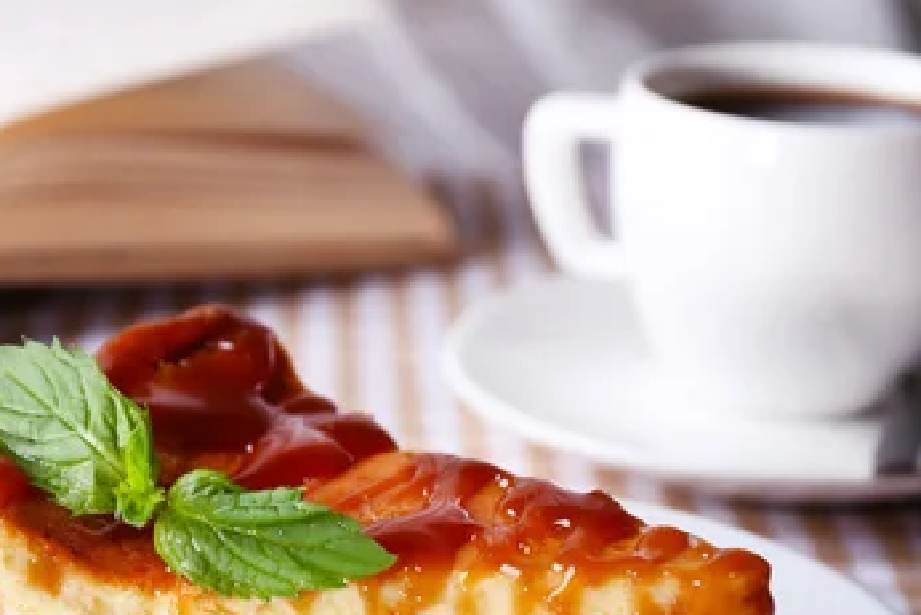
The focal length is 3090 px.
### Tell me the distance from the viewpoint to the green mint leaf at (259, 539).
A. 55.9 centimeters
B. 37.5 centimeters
B. 37.5 centimeters

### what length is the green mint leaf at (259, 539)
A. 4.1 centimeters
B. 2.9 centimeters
B. 2.9 centimeters

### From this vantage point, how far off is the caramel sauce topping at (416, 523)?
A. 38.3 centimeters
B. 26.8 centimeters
A. 38.3 centimeters

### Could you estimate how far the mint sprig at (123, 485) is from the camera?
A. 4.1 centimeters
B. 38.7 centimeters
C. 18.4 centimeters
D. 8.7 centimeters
B. 38.7 centimeters

